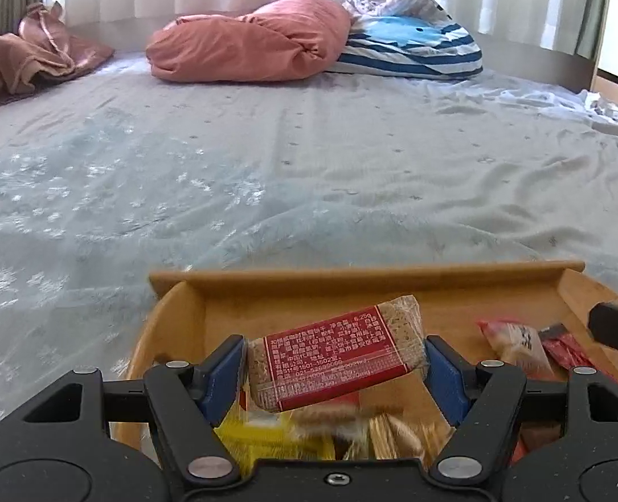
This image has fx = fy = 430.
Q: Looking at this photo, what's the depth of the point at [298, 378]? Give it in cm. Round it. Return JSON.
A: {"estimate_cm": 14}
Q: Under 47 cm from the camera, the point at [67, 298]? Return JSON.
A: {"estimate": true}
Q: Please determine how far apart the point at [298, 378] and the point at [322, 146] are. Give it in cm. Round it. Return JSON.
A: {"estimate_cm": 50}
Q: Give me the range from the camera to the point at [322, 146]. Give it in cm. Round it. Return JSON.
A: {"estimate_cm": 60}
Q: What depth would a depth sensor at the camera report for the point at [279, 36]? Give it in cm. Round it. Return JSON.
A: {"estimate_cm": 90}
